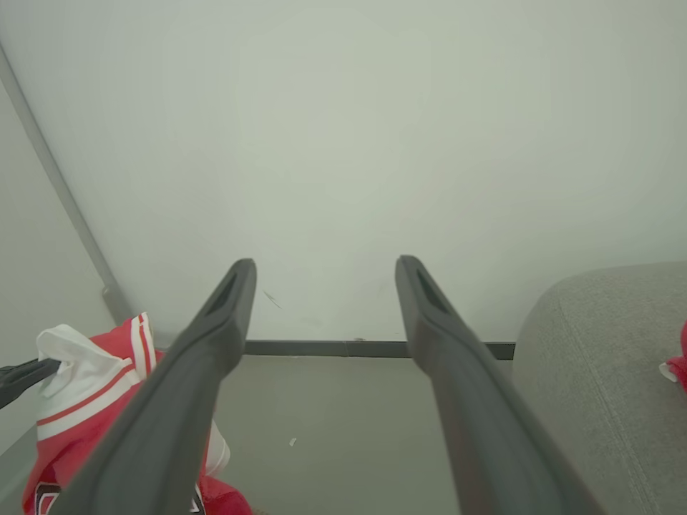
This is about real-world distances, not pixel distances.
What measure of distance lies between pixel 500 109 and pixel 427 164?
0.427ft

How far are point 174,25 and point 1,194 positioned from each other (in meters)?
0.50

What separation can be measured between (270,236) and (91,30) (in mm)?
505

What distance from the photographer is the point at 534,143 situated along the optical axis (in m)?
0.57

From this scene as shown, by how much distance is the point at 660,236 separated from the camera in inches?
23.73

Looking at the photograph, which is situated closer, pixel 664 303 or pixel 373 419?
pixel 664 303

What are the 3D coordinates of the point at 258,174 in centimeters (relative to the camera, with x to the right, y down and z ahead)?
(-16.5, -16.3, 67.6)

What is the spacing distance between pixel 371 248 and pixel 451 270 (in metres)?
0.16

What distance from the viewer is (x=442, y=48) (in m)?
0.52

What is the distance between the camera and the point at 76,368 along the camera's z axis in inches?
8.73

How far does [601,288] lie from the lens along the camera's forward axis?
0.41 meters

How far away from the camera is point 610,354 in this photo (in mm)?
332

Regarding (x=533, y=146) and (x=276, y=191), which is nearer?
(x=533, y=146)

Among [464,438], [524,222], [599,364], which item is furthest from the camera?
[524,222]

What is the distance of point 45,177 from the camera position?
2.387ft

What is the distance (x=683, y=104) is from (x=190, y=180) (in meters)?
0.81

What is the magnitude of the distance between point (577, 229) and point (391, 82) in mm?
390

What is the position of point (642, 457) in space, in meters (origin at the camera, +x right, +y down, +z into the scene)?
(0.205, 0.138, 0.256)

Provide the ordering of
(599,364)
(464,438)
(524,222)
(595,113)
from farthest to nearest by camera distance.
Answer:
(524,222)
(595,113)
(599,364)
(464,438)

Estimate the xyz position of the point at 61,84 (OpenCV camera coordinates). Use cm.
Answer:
(-57.2, -35.4, 65.1)

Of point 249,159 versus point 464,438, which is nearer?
point 464,438

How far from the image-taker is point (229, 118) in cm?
63.2

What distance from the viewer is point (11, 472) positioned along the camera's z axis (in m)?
0.65
